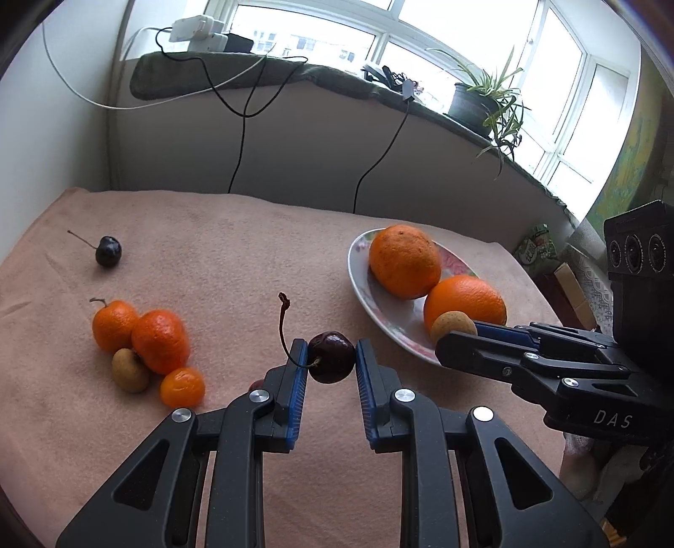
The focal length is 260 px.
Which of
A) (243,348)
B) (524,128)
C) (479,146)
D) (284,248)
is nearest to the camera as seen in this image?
(243,348)

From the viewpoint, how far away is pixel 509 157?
1.612ft

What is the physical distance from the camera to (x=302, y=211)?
0.322 metres

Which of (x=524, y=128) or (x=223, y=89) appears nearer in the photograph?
(x=223, y=89)

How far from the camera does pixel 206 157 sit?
367mm

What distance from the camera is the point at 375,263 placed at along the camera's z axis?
22.5 cm

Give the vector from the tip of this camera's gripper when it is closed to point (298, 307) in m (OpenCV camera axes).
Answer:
(-0.027, -0.012, 0.078)

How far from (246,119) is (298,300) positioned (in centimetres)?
32.2

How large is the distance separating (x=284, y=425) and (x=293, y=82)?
43.4 cm

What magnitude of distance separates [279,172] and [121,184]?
0.322 meters

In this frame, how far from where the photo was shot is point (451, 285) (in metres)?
0.195

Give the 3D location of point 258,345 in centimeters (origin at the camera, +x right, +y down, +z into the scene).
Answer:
(-5.2, 4.5, 17.4)

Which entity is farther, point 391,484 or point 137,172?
point 137,172

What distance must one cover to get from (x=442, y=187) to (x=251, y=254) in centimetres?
46.9

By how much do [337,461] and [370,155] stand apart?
0.462 meters

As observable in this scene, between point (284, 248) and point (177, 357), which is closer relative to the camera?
point (177, 357)

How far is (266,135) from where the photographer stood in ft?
1.210

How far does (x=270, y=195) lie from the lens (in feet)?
1.463

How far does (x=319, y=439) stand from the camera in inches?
5.31

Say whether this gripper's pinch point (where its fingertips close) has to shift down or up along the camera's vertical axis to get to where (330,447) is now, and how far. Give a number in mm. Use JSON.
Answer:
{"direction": "down", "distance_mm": 65}

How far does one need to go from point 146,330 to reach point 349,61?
128.5cm

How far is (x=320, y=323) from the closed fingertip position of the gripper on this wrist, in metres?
0.075

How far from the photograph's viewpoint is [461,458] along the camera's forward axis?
6.1 centimetres

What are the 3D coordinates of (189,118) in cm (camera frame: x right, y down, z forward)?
(-23.0, -26.3, 31.3)

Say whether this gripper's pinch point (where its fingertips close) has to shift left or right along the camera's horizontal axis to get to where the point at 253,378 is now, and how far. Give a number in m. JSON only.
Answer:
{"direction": "left", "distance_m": 0.051}

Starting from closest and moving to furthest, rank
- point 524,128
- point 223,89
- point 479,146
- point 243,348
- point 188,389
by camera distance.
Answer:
point 188,389 → point 243,348 → point 223,89 → point 479,146 → point 524,128

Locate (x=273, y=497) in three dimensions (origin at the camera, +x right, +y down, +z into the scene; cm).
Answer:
(-3.2, 11.7, 10.0)
